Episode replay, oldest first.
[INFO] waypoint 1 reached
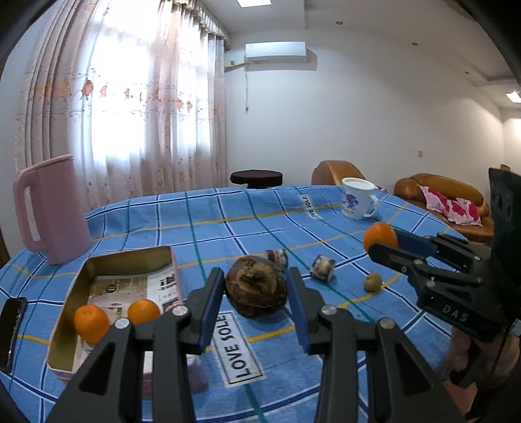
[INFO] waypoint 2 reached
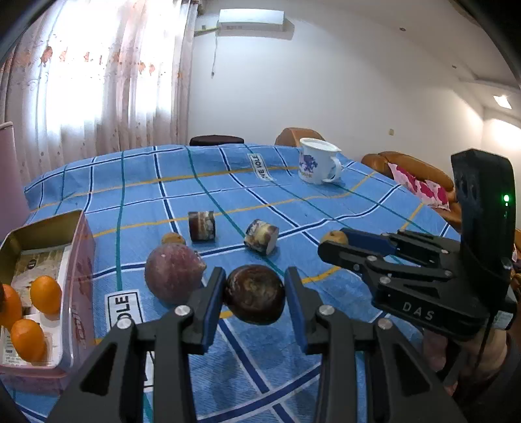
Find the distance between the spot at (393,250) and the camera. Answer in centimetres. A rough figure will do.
14 cm from the camera.
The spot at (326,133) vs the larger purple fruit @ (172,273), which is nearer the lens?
The larger purple fruit @ (172,273) is nearer the lens.
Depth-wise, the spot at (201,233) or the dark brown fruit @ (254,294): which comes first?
The dark brown fruit @ (254,294).
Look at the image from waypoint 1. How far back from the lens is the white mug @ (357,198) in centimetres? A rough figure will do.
That's 47 cm.
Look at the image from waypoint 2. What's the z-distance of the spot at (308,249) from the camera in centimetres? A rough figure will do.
Roughly 23 cm from the viewpoint.
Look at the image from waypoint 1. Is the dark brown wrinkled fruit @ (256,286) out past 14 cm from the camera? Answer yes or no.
No.
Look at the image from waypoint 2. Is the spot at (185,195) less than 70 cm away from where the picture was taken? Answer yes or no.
Yes.
